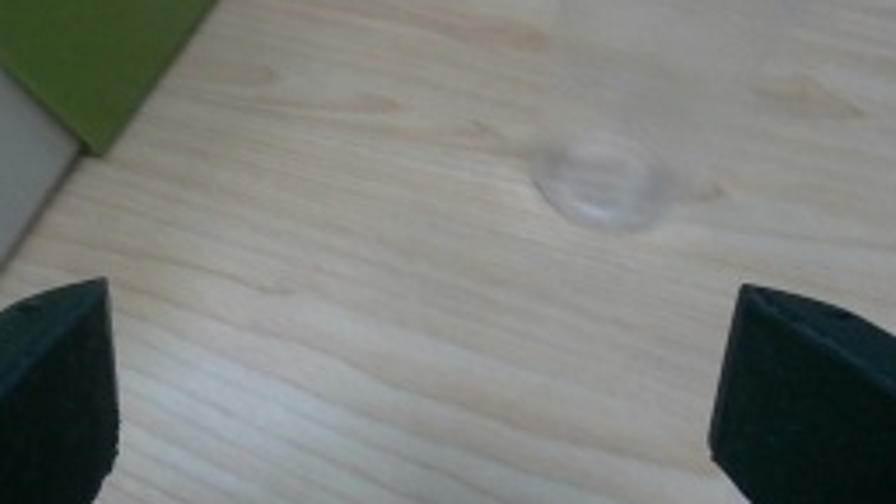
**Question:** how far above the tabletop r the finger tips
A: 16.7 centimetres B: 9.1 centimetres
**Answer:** B

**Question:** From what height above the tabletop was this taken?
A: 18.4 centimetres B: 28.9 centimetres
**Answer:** A

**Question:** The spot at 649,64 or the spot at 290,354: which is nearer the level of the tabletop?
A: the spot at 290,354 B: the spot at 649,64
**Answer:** A

